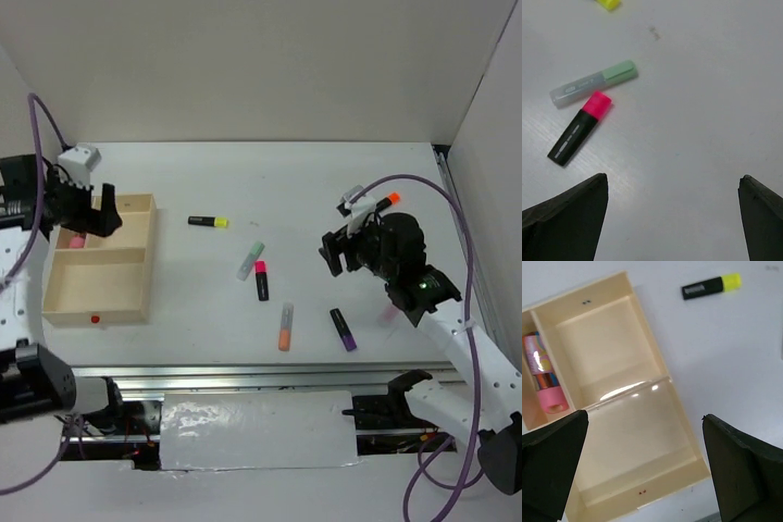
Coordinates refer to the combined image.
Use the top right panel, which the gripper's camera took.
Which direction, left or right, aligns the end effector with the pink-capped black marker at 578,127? left
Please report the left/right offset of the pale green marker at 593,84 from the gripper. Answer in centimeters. 11.5 cm to the left
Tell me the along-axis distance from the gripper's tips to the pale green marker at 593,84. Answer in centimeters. approximately 22.1 cm
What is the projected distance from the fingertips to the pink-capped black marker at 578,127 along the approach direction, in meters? approximately 0.161 m
